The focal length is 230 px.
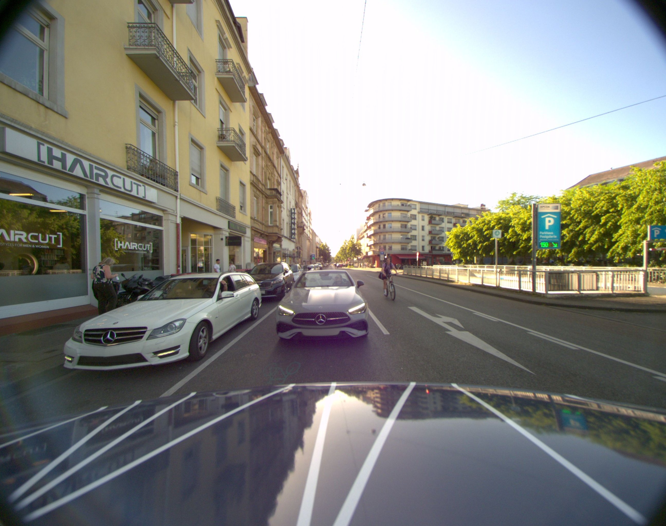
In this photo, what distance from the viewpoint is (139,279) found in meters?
8.41

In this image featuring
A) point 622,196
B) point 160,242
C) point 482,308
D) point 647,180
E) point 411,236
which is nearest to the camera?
point 482,308

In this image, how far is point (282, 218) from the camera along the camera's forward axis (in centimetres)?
3065

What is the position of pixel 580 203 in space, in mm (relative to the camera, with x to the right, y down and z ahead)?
(19631, -4960, 18639)

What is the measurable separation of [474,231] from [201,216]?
103 feet

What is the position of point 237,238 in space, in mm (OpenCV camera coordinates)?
(-6056, -1708, 14591)

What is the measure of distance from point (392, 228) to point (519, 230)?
3639 centimetres

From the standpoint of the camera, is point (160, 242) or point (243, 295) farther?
point (160, 242)

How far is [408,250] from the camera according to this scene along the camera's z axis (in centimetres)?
6100

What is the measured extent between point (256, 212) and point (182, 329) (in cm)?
1909

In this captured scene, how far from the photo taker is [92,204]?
6.58 metres

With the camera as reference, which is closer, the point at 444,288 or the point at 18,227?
the point at 18,227

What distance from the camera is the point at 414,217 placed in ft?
209

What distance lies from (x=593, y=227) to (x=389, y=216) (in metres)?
43.7

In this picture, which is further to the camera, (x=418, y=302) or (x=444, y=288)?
(x=444, y=288)

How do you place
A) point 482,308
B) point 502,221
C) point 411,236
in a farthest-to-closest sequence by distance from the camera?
1. point 411,236
2. point 502,221
3. point 482,308

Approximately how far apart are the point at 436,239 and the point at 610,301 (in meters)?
61.9

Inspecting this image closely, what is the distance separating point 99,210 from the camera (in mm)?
6813

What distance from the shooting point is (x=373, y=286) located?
53.3 feet

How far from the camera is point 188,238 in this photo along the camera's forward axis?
13.3 meters

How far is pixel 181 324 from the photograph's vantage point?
3710mm

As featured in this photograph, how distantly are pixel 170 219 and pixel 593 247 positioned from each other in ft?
91.6

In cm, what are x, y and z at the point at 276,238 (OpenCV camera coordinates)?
(-592, -273, 2374)
